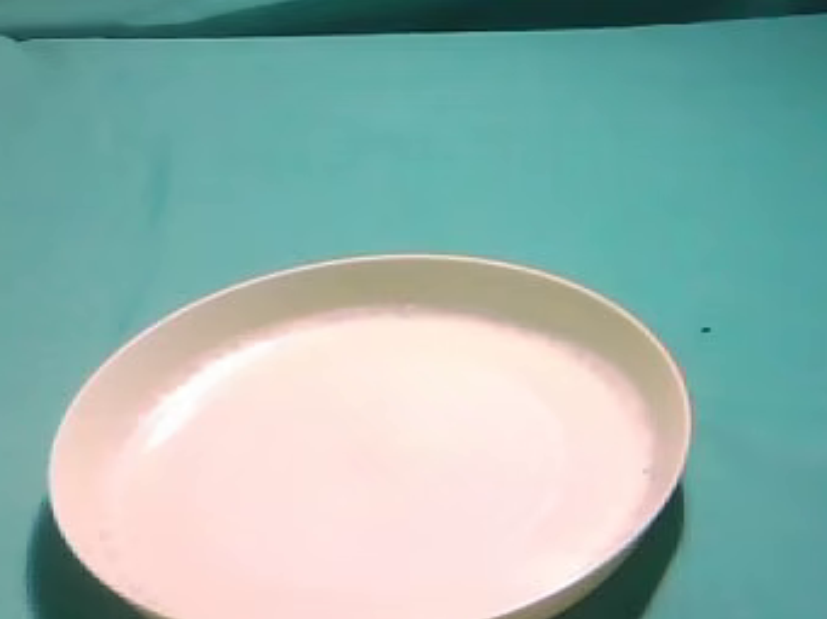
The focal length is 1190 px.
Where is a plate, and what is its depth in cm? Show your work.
Location: (369, 452)
Edge pixels: (49, 462), (685, 462)
Apparent span = 685 − 49 = 636 px
Physical span ≈ 17.7 cm
Distance from the camera = focal length × physical span / apparent span = 1190 × 17.7 / 636 = 33.1 cm
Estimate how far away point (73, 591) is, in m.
0.32
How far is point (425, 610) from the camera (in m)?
0.31
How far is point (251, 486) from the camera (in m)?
0.35
